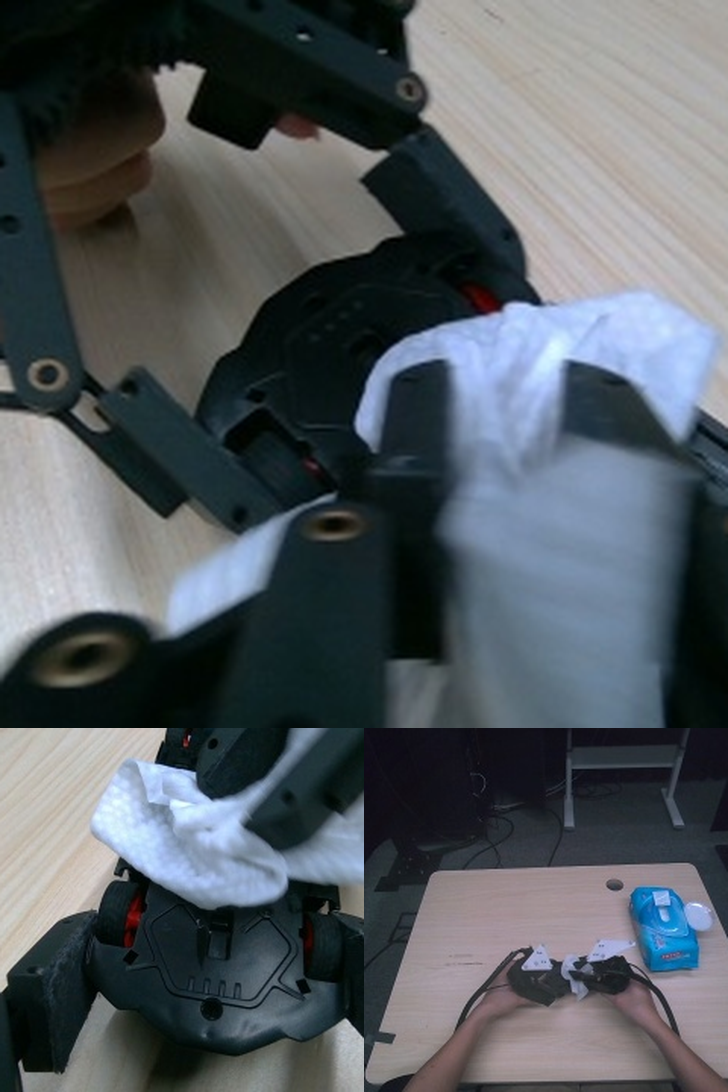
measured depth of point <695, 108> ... 0.23 meters
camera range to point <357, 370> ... 0.12 meters
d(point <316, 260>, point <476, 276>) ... 0.06 meters
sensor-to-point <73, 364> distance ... 0.11 meters
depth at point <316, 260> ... 0.19 meters
